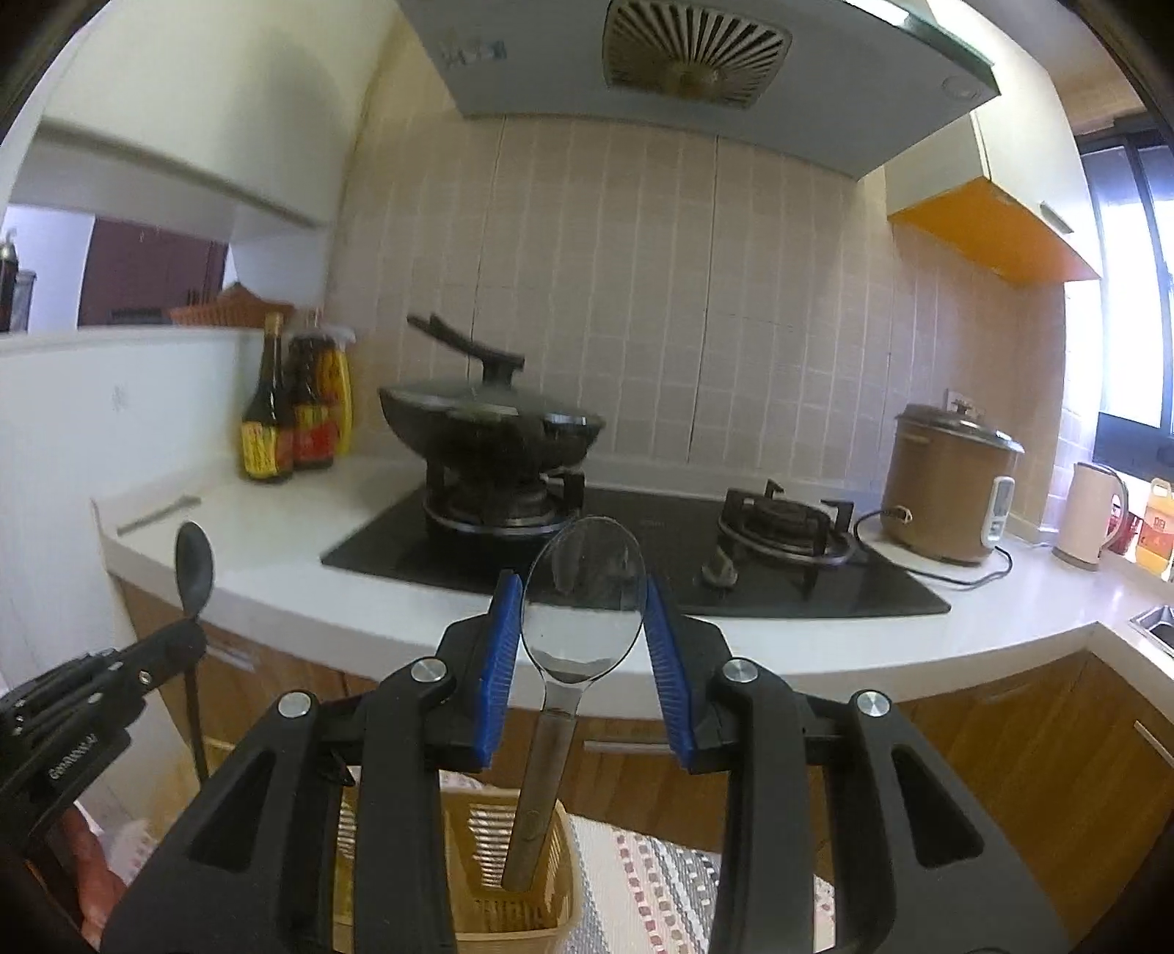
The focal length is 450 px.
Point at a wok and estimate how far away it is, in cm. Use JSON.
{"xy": [486, 428], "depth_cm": 45.7}
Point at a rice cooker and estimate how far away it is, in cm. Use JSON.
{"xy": [952, 472], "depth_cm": 55.8}
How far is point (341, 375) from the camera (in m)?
0.779
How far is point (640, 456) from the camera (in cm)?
88.3
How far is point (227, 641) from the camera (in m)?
0.337
